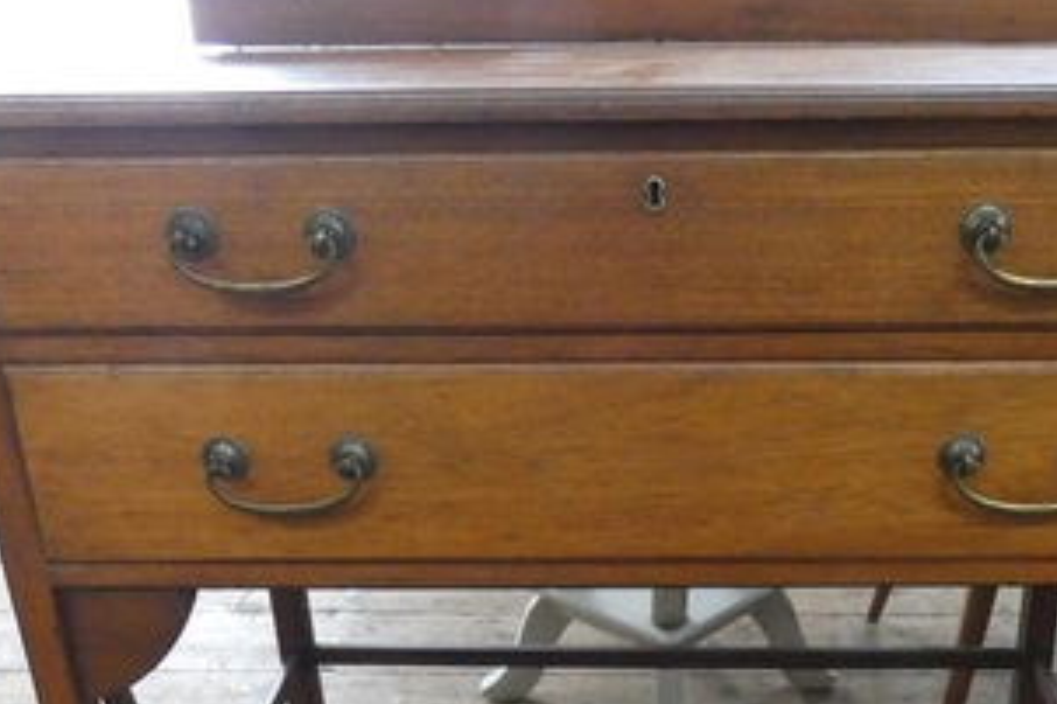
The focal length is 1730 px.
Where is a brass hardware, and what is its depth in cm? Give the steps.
Position in the image: (208, 243)
Opposite edges: (166, 246), (351, 250)
Span in pixels = √((351 − 166)² + (250 − 246)²) = 185 px
Real span ≈ 10.1 cm
Distance from the camera = focal length × real span / span in pixels = 1730 × 10.1 / 185 = 94.4 cm
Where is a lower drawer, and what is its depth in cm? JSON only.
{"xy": [663, 467], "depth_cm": 99.7}
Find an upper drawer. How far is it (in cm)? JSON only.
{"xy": [663, 243], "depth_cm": 94.7}
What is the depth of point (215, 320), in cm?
96.6
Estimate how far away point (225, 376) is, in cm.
97.9
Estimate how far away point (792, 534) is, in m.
1.015
